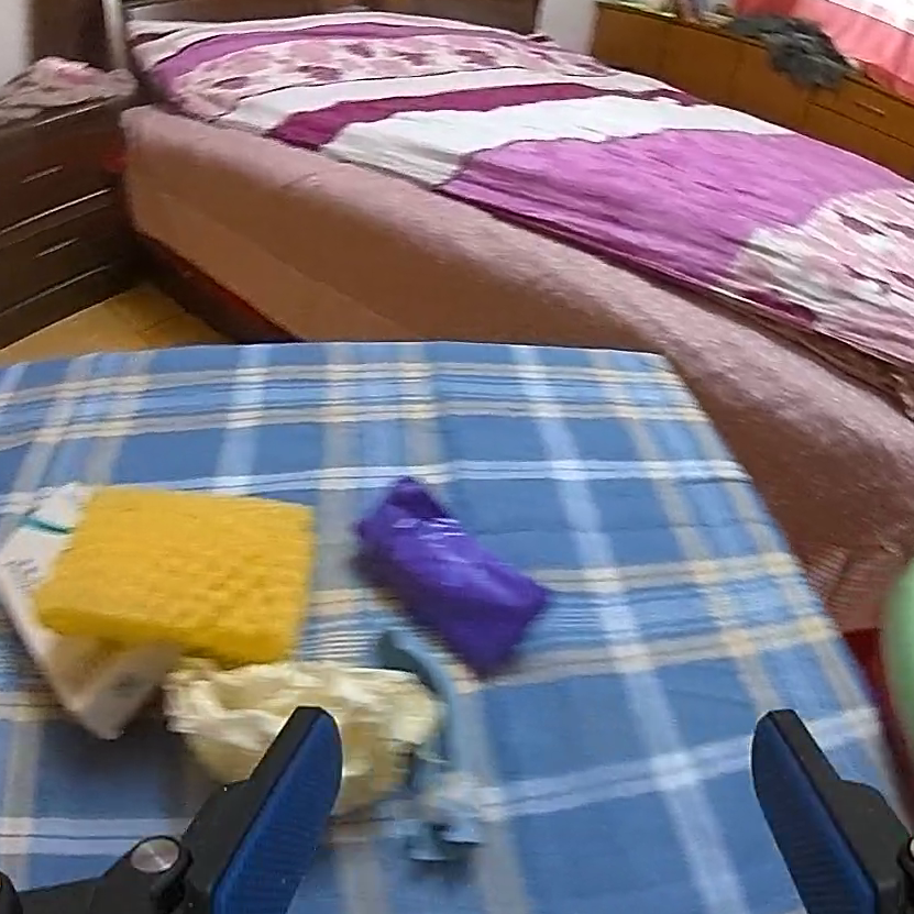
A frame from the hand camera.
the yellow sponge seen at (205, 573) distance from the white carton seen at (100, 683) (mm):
47
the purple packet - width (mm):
35
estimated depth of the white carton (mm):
160
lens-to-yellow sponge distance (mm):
175
